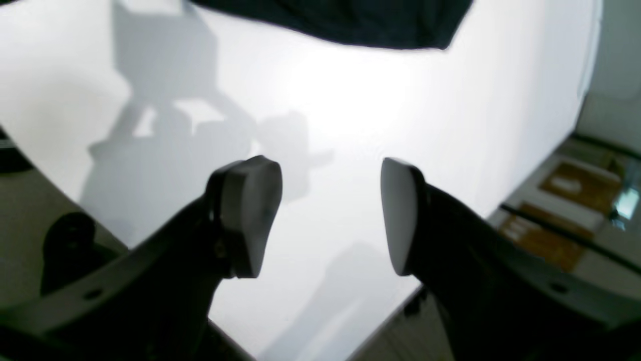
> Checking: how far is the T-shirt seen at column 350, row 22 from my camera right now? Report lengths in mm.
~202 mm
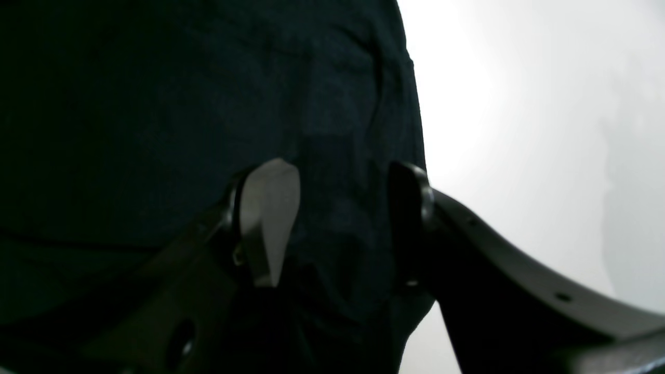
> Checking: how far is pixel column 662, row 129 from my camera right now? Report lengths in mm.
~284 mm
